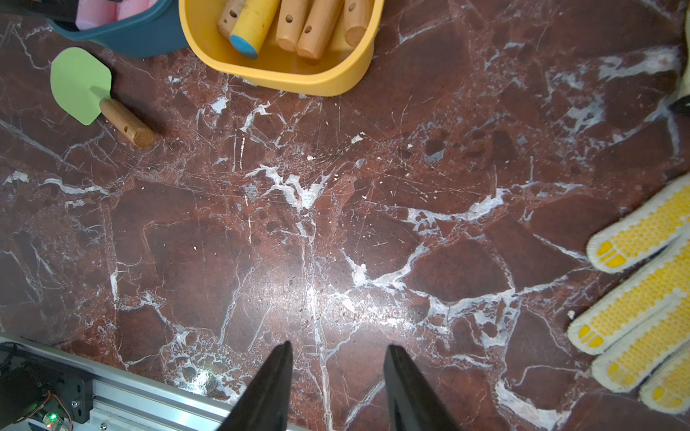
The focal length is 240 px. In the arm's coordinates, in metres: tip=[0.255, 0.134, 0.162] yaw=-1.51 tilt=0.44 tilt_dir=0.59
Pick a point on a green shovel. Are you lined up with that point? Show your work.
Green shovel: pixel (80, 77)
Going straight down, the gripper lands at: (373, 256)
Gap right in the image: about -0.366 m
Gap up in the image: about 0.191 m
Image right, in the arm's axes = (cos(yaw), sin(yaw)) = (cos(-1.51), sin(-1.51)) = (0.061, -0.998)
Image up, in the arm's axes = (-sin(yaw), cos(yaw)) = (0.998, 0.061)
Move = gap right * image right + gap up * image up = -0.366 * (0.061, -0.998) + 0.191 * (0.998, 0.061) = (0.168, 0.377) m
Goal = tip + move = (0.255, 0.134) + (0.168, 0.377) = (0.423, 0.511) m
Distance to move = sqrt(0.168^2 + 0.377^2) = 0.413 m
Lined up (within 0.02 m)? 0.413 >= 0.02, so no
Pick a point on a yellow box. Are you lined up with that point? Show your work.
Yellow box: pixel (300, 78)
Going straight down, the gripper lands at: (373, 256)
Gap right in the image: about -0.052 m
Gap up in the image: about 0.138 m
Image right, in the arm's axes = (cos(yaw), sin(yaw)) = (cos(-1.51), sin(-1.51)) = (0.061, -0.998)
Image up, in the arm's axes = (-sin(yaw), cos(yaw)) = (0.998, 0.061)
Move = gap right * image right + gap up * image up = -0.052 * (0.061, -0.998) + 0.138 * (0.998, 0.061) = (0.135, 0.060) m
Goal = tip + move = (0.255, 0.134) + (0.135, 0.060) = (0.390, 0.194) m
Distance to move = sqrt(0.135^2 + 0.060^2) = 0.148 m
Lined up (within 0.02 m)? 0.148 >= 0.02, so no
